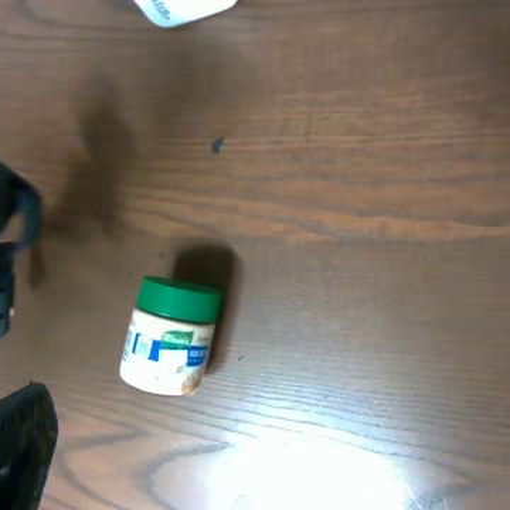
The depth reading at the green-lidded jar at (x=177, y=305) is 35.0 cm.
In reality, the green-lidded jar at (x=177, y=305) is 6.2 cm wide.
